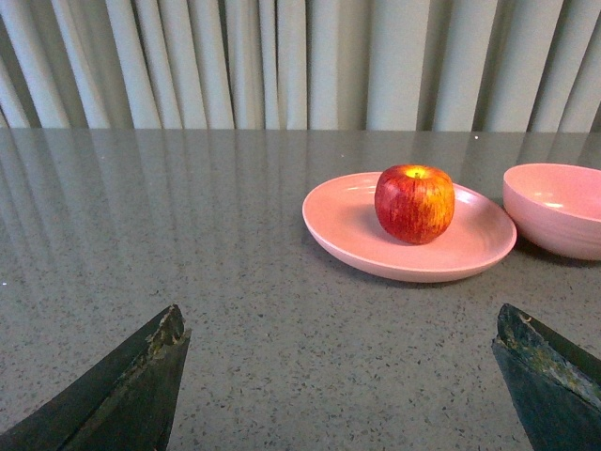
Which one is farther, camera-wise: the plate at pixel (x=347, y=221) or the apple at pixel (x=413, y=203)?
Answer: the plate
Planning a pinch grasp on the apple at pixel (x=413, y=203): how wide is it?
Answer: 6.7 centimeters
